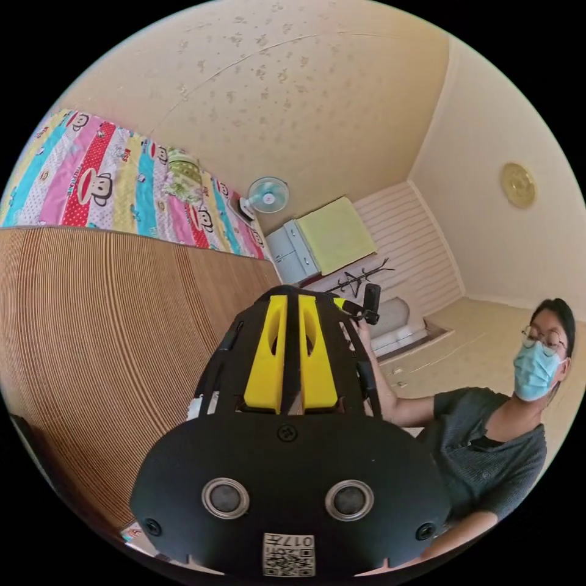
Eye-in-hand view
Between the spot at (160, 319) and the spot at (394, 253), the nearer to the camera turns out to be the spot at (160, 319).
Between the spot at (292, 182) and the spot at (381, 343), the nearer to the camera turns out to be the spot at (292, 182).
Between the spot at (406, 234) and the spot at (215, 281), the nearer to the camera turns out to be the spot at (215, 281).
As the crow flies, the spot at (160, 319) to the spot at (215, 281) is 0.35 m.
